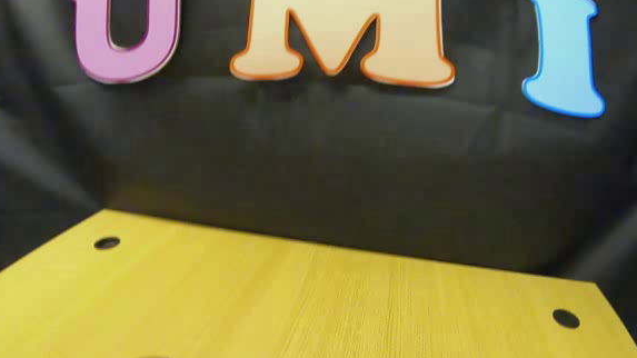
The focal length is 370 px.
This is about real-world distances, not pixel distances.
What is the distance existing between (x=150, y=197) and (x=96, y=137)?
18.5cm

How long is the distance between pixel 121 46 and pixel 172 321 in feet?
1.771

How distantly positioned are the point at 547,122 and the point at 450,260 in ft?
1.143

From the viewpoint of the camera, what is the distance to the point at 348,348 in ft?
1.297

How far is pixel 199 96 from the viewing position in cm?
59.3

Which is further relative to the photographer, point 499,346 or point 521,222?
point 521,222

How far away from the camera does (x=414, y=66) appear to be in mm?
538

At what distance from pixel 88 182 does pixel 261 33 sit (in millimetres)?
472

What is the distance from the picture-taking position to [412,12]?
0.510m

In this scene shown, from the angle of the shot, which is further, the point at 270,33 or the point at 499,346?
the point at 270,33

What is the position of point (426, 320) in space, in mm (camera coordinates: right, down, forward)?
(157, 223, 452)

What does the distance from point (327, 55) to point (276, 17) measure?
0.112 meters

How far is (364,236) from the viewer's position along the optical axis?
644 millimetres

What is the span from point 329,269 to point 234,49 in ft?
1.490

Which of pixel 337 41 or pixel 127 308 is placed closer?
pixel 127 308

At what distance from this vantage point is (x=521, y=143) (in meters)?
0.543

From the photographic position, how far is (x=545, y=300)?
1.607ft

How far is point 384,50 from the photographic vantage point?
1.760 ft

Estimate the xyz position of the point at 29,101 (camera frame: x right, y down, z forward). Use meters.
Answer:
(-0.553, -0.210, 0.512)

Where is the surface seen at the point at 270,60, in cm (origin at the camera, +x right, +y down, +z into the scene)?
(-7.5, -22.4, 55.3)

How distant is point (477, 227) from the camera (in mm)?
601
